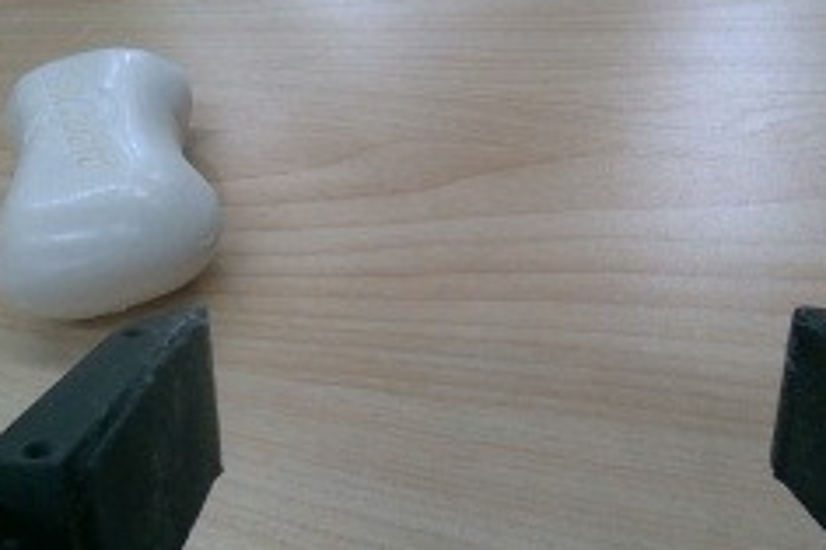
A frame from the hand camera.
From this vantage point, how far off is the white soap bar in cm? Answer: 16.1 centimetres
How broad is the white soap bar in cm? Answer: 4.3 centimetres
